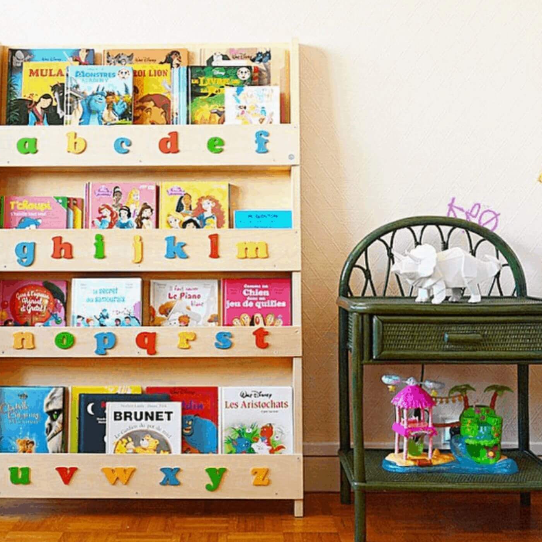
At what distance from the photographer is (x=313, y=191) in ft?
8.43

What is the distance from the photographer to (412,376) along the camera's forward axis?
8.37 ft

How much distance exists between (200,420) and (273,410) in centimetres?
21

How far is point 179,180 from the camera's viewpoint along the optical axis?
2532 mm

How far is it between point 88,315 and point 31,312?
178 millimetres

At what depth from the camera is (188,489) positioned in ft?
7.60

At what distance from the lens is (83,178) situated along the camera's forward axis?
2.55 metres

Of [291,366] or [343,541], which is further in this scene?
[291,366]

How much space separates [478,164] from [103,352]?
4.14 feet

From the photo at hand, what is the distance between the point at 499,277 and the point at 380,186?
0.46 metres

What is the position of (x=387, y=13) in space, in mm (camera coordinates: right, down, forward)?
(361, -800, 2556)

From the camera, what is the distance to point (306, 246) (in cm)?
257

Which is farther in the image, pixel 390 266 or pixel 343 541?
pixel 390 266

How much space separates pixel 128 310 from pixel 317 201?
0.67 meters

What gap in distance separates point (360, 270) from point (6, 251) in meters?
1.04

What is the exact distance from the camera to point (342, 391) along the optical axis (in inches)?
96.4

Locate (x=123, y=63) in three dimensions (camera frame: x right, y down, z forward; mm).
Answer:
(-446, -625, 2496)

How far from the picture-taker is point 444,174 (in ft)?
8.37

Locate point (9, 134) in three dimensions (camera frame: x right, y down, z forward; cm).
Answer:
(-75, -39, 240)

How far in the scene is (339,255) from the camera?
2568mm
